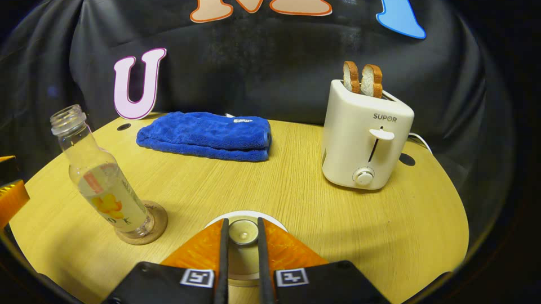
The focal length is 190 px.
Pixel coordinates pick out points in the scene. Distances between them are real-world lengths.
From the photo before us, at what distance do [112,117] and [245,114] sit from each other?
0.677m

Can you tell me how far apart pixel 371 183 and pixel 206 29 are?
0.601 meters

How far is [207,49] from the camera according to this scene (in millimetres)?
444

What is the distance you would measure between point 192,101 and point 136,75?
11.67 inches

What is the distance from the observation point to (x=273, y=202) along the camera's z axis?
272mm

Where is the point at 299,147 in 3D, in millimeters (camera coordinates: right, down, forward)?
(69, -11, 421)

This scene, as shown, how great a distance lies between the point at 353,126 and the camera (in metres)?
0.235

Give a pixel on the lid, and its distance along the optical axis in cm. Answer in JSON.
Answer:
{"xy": [243, 231], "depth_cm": 12.8}

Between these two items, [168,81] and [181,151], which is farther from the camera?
[168,81]

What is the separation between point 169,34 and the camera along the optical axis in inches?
15.96

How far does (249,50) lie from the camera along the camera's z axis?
43.5 cm

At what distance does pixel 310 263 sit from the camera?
0.085 m

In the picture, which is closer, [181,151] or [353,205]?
[353,205]

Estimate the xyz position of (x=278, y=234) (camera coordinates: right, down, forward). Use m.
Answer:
(0.007, 0.068, 0.120)

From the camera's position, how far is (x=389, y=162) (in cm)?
24.2

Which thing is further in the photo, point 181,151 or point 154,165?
point 181,151

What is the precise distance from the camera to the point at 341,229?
22.3cm

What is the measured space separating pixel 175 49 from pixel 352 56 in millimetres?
548
